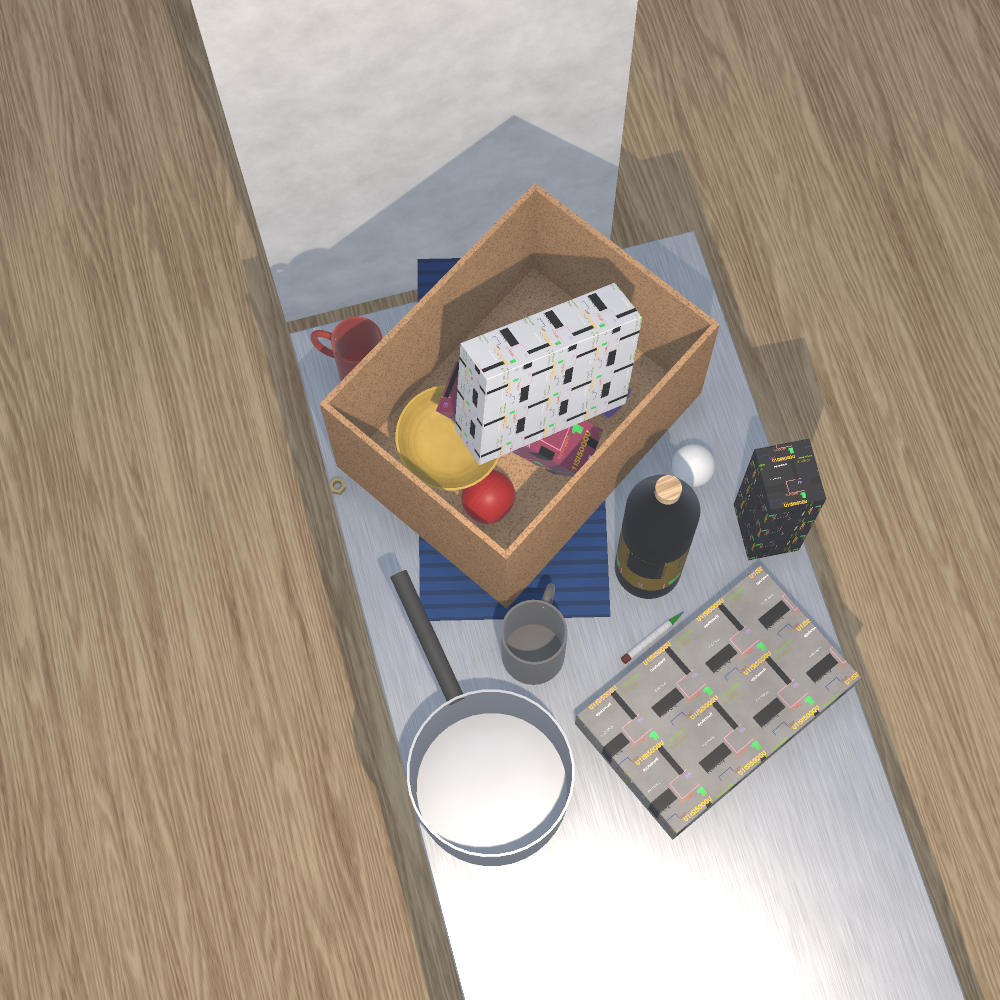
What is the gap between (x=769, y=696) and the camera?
2.125m

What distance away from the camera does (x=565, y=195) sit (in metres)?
2.896

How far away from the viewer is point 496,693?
2078 mm

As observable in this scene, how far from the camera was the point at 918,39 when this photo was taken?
323.2 centimetres

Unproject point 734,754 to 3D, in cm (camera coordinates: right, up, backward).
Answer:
(28.7, -31.2, -210.2)

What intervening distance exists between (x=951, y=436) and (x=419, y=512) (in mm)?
1215

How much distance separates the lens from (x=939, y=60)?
321.7 centimetres

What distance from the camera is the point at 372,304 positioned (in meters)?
3.062

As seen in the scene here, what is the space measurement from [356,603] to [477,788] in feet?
2.595

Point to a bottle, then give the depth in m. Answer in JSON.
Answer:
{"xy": [656, 535], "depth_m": 1.997}

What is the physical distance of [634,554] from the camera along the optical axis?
2.080 m

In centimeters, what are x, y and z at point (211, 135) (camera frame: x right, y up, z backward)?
(-53.4, 67.4, -317.6)

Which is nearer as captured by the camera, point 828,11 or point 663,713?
point 663,713

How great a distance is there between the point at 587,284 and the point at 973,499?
99.1 cm

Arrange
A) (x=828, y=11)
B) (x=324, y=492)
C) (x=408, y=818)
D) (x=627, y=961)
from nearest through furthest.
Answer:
(x=627, y=961), (x=408, y=818), (x=324, y=492), (x=828, y=11)

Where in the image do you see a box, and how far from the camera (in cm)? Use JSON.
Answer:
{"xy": [716, 701], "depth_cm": 212.4}

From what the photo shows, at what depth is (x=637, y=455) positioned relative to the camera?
2.245 metres

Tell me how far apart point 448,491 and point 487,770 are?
0.374 m

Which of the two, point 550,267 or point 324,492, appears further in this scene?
point 324,492
